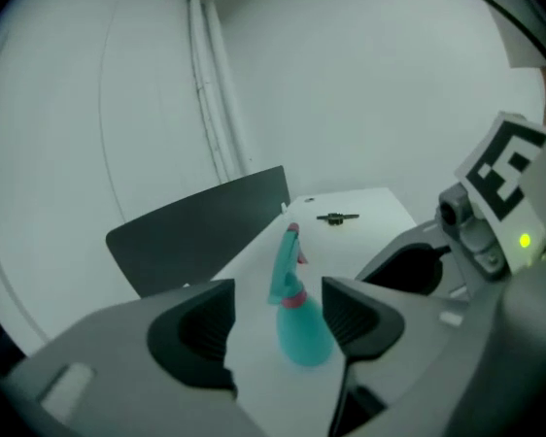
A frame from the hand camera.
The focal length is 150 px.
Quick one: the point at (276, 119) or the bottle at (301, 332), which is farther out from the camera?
The point at (276, 119) is deeper.

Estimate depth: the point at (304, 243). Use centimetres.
It's roughly 49.0 cm from the lens.

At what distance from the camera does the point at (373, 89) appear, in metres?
The depth is 0.514 m.

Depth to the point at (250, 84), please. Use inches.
Estimated at 28.0 in.

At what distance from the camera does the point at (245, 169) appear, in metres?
Around 0.885 m.

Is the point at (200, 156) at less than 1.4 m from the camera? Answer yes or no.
yes

